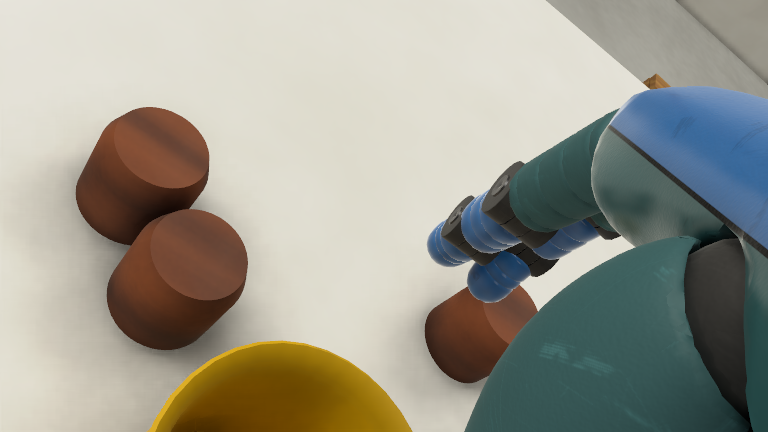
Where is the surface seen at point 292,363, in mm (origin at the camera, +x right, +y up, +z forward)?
(-26, -42, 204)

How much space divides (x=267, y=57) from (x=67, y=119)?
114 mm

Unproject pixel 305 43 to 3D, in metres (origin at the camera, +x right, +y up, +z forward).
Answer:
(-0.042, 0.093, 0.384)

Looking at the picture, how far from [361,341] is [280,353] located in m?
0.109

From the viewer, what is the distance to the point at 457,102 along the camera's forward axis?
0.440 metres

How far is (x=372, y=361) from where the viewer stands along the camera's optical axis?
1.001 feet

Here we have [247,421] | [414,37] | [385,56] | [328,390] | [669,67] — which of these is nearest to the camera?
[328,390]

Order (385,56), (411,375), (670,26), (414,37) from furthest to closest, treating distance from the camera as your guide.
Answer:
(670,26)
(414,37)
(385,56)
(411,375)

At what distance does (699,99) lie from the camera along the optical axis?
11.0cm

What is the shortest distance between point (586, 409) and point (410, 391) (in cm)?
23.3

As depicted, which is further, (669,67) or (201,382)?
(669,67)

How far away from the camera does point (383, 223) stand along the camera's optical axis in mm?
350

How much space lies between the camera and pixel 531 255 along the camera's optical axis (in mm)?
204

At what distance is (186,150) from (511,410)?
0.633 feet

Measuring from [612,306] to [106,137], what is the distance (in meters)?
0.205

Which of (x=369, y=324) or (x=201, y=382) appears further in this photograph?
(x=369, y=324)

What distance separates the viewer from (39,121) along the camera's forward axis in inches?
10.67

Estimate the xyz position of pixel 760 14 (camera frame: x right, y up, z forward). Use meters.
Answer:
(1.956, 1.047, 3.687)

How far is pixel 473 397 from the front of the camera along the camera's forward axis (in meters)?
0.328

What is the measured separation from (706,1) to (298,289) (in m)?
3.988

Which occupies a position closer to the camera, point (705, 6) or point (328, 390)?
point (328, 390)

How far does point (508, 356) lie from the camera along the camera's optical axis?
9.5 centimetres

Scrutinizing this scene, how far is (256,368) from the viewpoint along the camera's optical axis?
0.656ft
